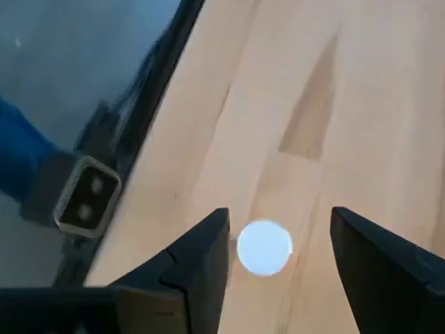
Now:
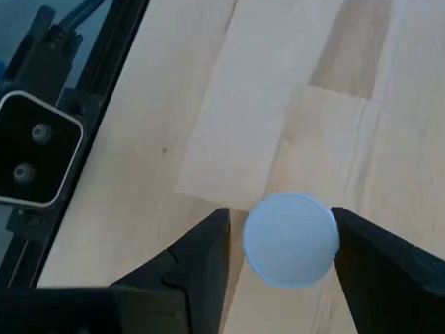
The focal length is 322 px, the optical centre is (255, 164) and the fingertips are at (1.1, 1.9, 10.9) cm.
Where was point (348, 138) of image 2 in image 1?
[304, 187]
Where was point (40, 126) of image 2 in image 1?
[96, 180]
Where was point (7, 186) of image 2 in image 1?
[75, 219]
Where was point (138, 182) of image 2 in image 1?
[157, 217]
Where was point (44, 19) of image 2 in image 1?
[102, 110]
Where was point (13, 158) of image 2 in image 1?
[77, 200]
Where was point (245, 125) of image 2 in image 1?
[233, 178]
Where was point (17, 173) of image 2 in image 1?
[79, 210]
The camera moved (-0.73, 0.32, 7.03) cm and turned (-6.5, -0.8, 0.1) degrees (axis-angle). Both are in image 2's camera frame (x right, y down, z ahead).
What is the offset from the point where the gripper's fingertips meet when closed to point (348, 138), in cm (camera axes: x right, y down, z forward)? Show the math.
Match in image 1: (304, 187)
Lens distortion: small
Corrected for the turn = (304, 187) rotated by (6.5, 0.8, -0.1) degrees = (309, 150)
Parallax in x = 309 - 348 = -39 px
Pixels from centre = 309 - 255 = 54 px
Depth = (focal length * move right - pixels from centre * move ahead) / parallax = (322 * (-0.73) - 54 * 7.03) / (-39) = (-235.06 - 379.62) / (-39) = -614.68 / (-39) = 15.8 cm
Right of the camera = (x - centre x) * depth / focal length = (348 - 255) * 15.8 / 322 = 4.6 cm
Down from the camera = (y - centre y) * depth / focal length = (138 - 164) * 15.8 / 322 = -1.3 cm
From the fingertips = (right, down, depth) - fingertips = (4.6, -1.3, 15.8) - (1.1, 1.9, 10.9) = (3.5, -3.2, 4.9) cm
Between the fingers? no
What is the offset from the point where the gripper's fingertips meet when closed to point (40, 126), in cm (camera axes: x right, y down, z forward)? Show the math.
Match in image 1: (96, 180)
Lens distortion: small
Corrected for the turn = (96, 180) rotated by (6.5, 0.8, -0.1) degrees = (101, 144)
Parallax in x = 101 - 40 = 61 px
Pixels from centre = 101 - 255 = -154 px
Depth = (focal length * move right - pixels from centre * move ahead) / parallax = (322 * (-0.73) - (-154) * 7.03) / 61 = (-235.06 - (-1082.62)) / 61 = 847.56 / 61 = 13.9 cm
Right of the camera = (x - centre x) * depth / focal length = (40 - 255) * 13.9 / 322 = -9.3 cm
Down from the camera = (y - centre y) * depth / focal length = (126 - 164) * 13.9 / 322 = -1.6 cm
From the fingertips = (right, down, depth) - fingertips = (-9.3, -1.6, 13.9) - (1.1, 1.9, 10.9) = (-10.4, -3.5, 3.0) cm
Between the fingers? no
